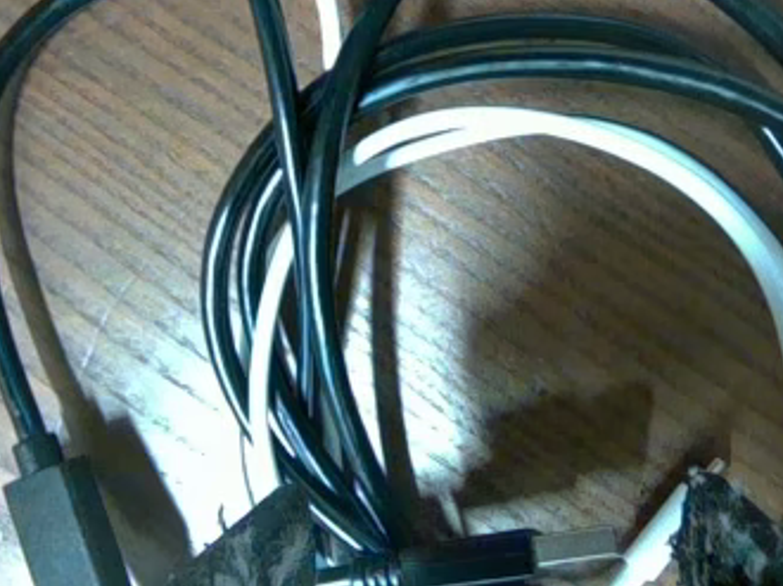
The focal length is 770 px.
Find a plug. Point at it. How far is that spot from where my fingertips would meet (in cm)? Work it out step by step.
Where the fingertips would meet: at (477, 571), depth ≈ 9.5 cm
Plug: at (67, 539), depth ≈ 13.2 cm
Ahead = object depth - fingertip depth = 13.2 - 9.5 = 3.7 cm
Right of the fingertips ≈ -7.1 cm
Down from the fingertips ≈ 0.9 cm
Distance = √(ahead² + right² + down²) = √(3.7² + (-7.1)² + 0.9²) = 8.1 cm
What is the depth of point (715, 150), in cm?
13.2
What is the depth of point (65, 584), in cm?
13.2
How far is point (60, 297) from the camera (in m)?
0.144
